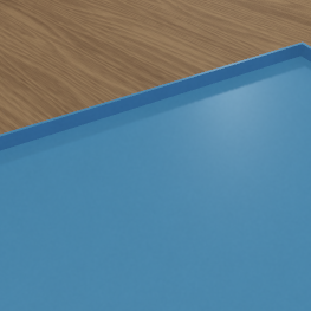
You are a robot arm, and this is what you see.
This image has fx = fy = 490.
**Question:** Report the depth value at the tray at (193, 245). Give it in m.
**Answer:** ~0.210 m

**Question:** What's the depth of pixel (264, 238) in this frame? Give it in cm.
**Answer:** ~20.9 cm

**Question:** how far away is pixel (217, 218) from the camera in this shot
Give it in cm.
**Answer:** ~22.1 cm

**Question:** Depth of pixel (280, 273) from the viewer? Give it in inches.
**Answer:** ~7.6 in

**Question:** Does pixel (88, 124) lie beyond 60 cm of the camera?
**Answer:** no

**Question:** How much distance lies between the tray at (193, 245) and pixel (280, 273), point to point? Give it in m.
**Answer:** ~0.039 m

